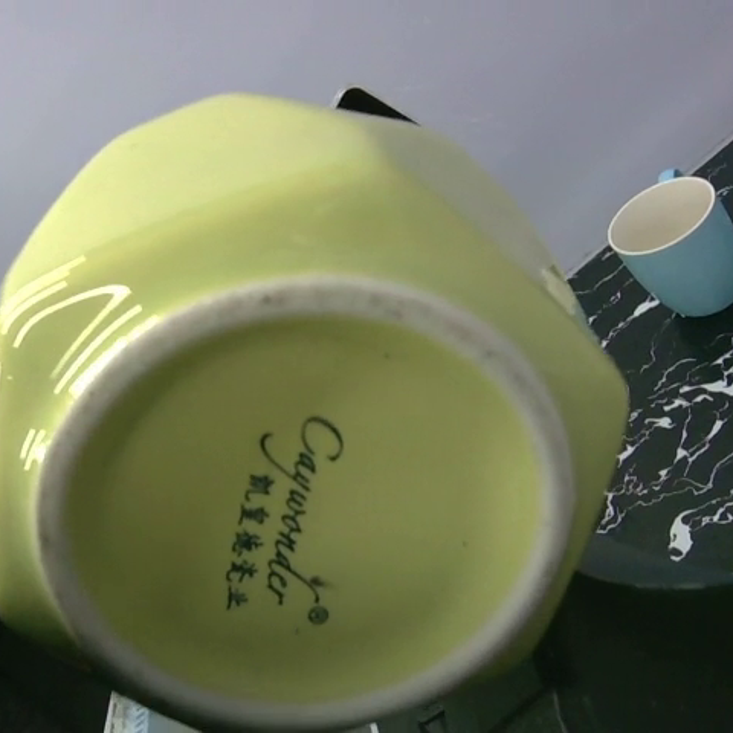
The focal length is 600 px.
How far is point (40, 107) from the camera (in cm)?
60.4
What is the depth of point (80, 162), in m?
0.63
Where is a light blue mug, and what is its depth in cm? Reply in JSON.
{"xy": [675, 237], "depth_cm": 50.6}
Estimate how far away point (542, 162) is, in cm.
67.4
